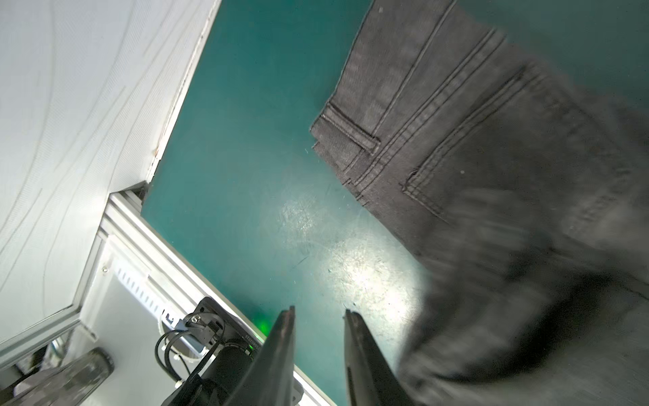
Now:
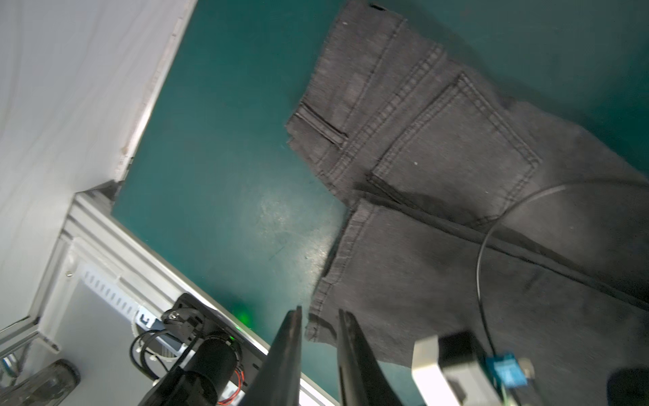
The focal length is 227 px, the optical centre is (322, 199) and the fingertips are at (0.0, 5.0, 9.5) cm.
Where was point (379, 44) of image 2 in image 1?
[422, 32]
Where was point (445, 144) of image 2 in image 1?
[502, 150]
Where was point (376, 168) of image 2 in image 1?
[413, 178]
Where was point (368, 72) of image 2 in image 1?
[407, 66]
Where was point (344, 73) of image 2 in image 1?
[379, 68]
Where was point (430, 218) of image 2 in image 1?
[477, 237]
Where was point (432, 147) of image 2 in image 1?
[484, 153]
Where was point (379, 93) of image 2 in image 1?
[419, 90]
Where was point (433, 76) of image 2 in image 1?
[490, 67]
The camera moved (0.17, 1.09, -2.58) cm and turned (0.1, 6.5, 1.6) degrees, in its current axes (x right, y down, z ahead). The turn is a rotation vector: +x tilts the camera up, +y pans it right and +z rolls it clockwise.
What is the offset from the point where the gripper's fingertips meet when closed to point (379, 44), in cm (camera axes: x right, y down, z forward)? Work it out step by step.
In image 1: (422, 32)
Lens distortion: small
Corrected for the turn = (422, 32) rotated by (-0.1, -6.5, -1.6) degrees = (388, 37)
Parallax in x = 388 - 379 = 9 px, too small to triangulate
Estimated depth ≈ 23.4 cm
Right of the camera ≈ 5.8 cm
Down from the camera ≈ -15.0 cm
From the fingertips = (right, down, depth) - fingertips = (5.8, -15.0, 23.4) - (0.0, 5.0, 9.5) = (5.8, -20.0, 13.9) cm
If I closed now, would that point be between the fingertips? no
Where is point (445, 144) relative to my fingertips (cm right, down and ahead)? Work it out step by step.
In image 1: (502, 150)
Lens distortion: small
Corrected for the turn = (502, 150) rotated by (-0.1, -6.5, -1.6) degrees = (462, 150)
Parallax in x = 462 - 445 = 17 px
Pixels from centre = 462 - 322 = 140 px
Depth = (focal length * move right - pixels from centre * move ahead) / parallax = (227 * 0.17 - 140 * (-2.58)) / 17 = (38.59 - (-361.2)) / 17 = 399.79 / 17 = 23.5 cm
Right of the camera ≈ 12.7 cm
Down from the camera ≈ -5.3 cm
From the fingertips = (right, down, depth) - fingertips = (12.7, -5.3, 23.5) - (0.0, 5.0, 9.5) = (12.7, -10.3, 14.0) cm
If I closed now, would that point be between the fingertips? no
